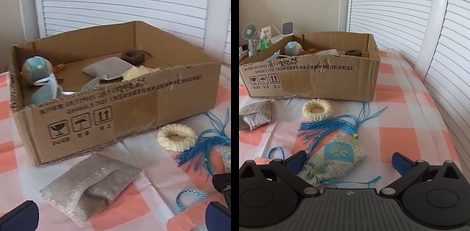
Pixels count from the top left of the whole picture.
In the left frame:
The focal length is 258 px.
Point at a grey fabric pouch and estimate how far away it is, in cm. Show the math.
Location: (91, 187)
Endpoints: (59, 209), (119, 161)
Apparent size = √((119 − 59)² + (209 − 161)²) = 77 px
Real size ≈ 7.5 cm
Distance = focal length × real size ÷ apparent size = 258 × 7.5 ÷ 77 = 25.1 cm
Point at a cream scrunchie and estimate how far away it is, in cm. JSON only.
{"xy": [177, 137], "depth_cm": 30.9}
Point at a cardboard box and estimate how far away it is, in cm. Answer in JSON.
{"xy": [125, 111], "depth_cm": 28.1}
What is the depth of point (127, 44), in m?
0.50
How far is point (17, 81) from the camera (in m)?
0.34
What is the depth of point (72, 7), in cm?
80.9
